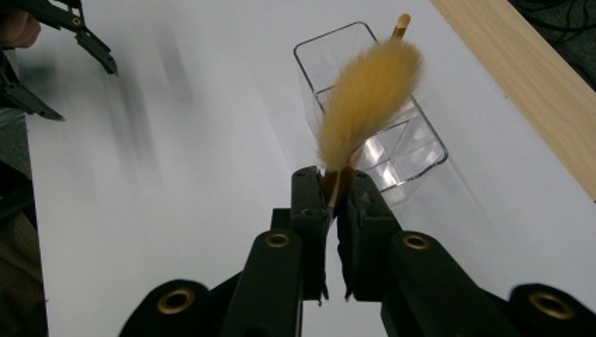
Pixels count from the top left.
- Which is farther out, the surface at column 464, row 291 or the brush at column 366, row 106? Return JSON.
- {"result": "brush at column 366, row 106"}
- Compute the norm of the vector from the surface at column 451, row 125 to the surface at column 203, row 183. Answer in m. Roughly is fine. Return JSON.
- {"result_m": 0.26}
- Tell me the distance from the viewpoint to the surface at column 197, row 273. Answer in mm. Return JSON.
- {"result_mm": 284}
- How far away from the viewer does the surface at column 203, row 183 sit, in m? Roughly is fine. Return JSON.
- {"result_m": 0.31}
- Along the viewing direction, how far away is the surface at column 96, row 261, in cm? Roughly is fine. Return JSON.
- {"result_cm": 30}
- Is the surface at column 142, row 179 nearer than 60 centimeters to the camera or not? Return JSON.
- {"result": true}
